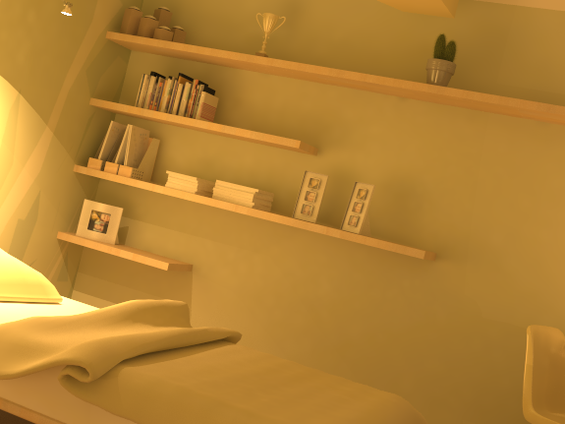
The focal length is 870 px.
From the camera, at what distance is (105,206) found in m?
5.00

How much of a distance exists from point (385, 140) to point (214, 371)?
209cm

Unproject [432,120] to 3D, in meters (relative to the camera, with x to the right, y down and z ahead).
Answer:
(0.78, -0.48, 4.60)

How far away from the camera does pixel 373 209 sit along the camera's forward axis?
4674 mm

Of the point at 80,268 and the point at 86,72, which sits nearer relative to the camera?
the point at 86,72

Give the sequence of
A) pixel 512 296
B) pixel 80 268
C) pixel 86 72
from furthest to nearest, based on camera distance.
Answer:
pixel 80 268
pixel 86 72
pixel 512 296

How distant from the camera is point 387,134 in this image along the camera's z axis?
184 inches

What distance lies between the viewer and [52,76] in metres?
4.62

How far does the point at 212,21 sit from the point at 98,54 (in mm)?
699

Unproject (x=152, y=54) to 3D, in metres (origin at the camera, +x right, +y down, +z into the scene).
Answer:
(-0.79, -0.95, 5.22)

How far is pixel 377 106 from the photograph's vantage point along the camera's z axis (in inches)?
185

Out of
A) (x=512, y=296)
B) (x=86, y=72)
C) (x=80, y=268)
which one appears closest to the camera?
(x=512, y=296)

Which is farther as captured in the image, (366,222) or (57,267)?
(57,267)

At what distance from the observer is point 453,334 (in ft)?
14.7

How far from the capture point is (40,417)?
2.74 metres

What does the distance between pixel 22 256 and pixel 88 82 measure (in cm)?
106

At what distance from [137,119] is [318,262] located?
1.44m

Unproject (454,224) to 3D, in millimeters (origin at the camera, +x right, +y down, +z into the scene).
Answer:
(875, 63, 4525)

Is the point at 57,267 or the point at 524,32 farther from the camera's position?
the point at 57,267

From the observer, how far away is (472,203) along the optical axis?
14.8ft

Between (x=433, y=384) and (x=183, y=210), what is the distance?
1699 mm

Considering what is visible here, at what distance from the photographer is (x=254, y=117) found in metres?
4.95

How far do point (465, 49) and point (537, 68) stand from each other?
1.24ft
